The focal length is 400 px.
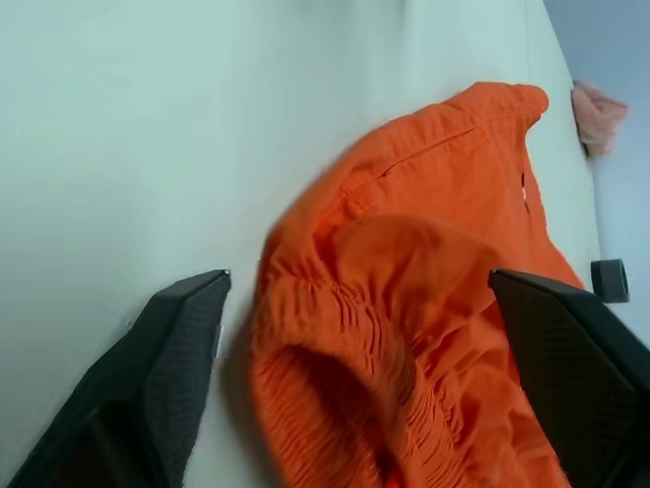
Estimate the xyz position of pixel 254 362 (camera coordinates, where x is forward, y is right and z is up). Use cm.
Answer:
(8.1, -1.3, -2.4)

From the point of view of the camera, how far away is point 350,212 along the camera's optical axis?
114 mm

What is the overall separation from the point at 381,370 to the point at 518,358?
0.031m

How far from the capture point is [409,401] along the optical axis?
3.95 inches

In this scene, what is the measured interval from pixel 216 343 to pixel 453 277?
7.8 cm

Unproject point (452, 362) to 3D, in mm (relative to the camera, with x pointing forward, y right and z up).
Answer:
(128, 43, -38)

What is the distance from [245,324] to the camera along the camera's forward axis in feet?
0.335

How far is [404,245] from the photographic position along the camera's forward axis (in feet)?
0.387

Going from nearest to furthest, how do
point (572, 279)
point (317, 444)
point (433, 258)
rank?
point (317, 444) → point (433, 258) → point (572, 279)

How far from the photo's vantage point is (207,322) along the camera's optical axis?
0.262ft

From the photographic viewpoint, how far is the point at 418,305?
0.118 m

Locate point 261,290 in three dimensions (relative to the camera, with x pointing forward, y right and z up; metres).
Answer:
(0.106, -0.016, -0.012)

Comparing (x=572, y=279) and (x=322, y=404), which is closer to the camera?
(x=322, y=404)

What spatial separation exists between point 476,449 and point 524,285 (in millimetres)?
76

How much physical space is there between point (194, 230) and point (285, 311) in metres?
0.030

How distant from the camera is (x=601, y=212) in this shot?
67.2 centimetres

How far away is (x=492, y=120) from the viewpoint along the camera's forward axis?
0.731ft

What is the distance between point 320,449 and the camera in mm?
89

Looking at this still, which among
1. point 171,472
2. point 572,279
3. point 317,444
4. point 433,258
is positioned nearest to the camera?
point 171,472

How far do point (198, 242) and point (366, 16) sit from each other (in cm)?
13.7

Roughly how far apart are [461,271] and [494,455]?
0.063 metres

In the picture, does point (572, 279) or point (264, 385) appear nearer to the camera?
point (264, 385)

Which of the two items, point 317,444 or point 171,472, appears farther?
point 317,444
